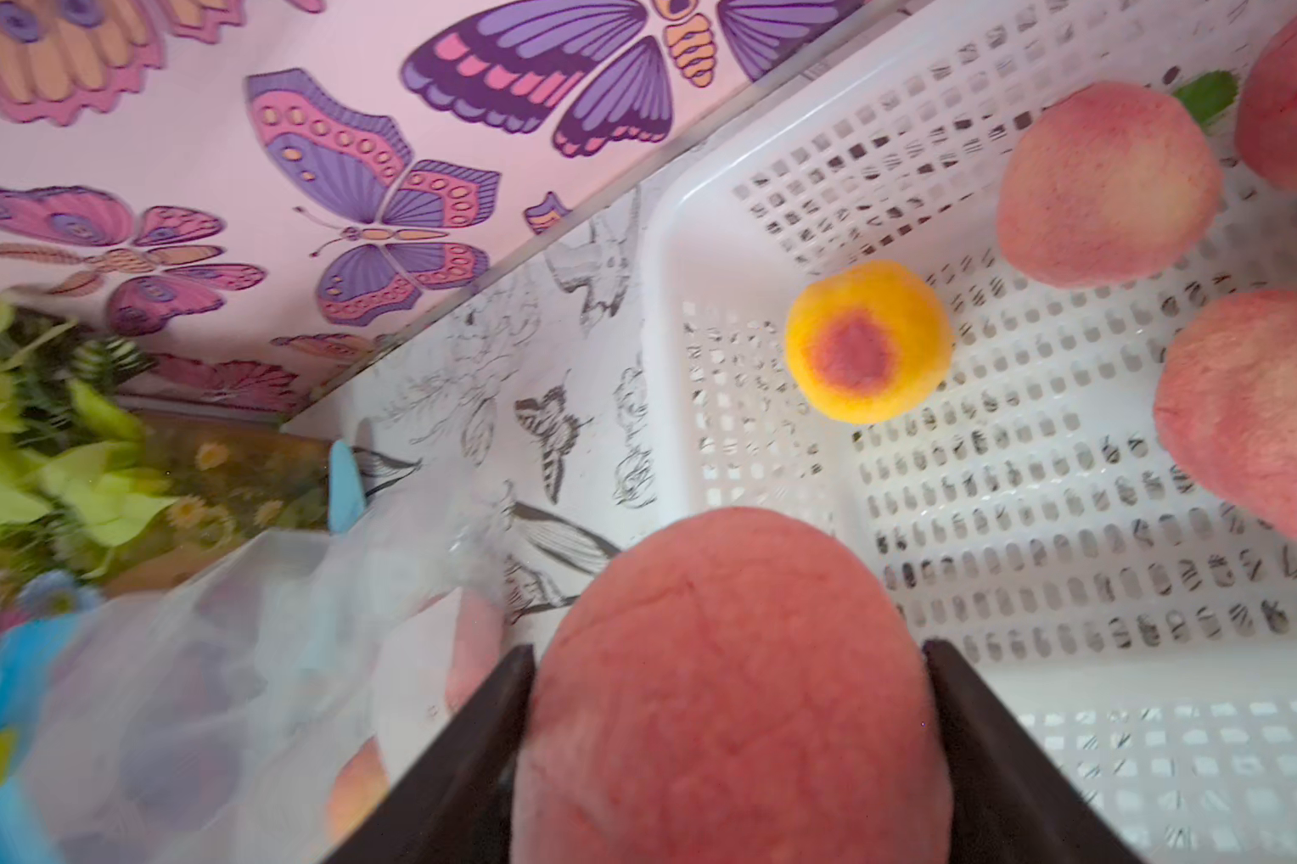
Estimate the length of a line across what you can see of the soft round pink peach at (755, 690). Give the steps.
Real size ≈ 5.4 cm
Edge pixels: (534, 690), (930, 690)
Size in the image = 930 − 534 = 396 px
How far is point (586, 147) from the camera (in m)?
0.453
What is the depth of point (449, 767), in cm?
6.9
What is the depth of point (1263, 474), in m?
0.165
